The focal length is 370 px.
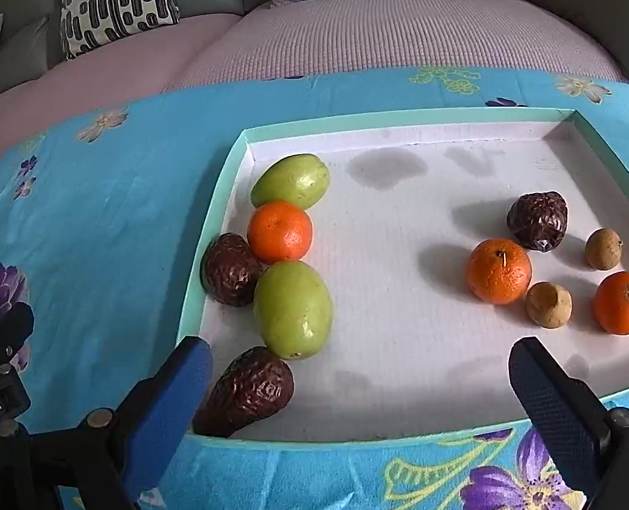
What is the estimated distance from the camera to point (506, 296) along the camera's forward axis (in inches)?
6.58

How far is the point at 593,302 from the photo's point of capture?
0.525 feet

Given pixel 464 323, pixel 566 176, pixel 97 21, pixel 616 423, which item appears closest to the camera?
pixel 616 423

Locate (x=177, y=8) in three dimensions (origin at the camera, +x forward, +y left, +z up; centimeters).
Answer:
(74.2, 37.3, 61.8)

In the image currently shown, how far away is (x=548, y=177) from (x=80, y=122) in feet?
1.90

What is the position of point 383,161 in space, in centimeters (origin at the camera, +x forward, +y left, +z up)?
(27.2, -5.2, 7.2)

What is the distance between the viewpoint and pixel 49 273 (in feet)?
0.86

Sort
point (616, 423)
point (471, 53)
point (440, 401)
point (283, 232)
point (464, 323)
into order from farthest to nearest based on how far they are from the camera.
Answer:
point (471, 53), point (283, 232), point (464, 323), point (440, 401), point (616, 423)

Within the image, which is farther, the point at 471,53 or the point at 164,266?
the point at 471,53

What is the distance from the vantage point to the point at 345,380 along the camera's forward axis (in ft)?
0.57

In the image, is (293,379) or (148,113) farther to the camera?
(148,113)

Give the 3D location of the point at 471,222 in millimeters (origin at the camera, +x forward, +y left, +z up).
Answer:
(221, -101, 20)

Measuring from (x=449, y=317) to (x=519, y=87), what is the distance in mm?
294

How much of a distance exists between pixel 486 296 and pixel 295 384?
107 millimetres

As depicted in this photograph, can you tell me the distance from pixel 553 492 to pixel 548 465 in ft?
0.05

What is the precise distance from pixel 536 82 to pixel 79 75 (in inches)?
33.96

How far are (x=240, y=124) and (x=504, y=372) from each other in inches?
12.36

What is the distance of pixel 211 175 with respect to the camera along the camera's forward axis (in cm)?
30.3

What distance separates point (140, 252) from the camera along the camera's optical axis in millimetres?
257

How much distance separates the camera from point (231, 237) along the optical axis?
21.2cm

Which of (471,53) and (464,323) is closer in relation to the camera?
(464,323)

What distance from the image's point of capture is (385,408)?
16.3 cm

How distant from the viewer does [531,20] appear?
1.471ft
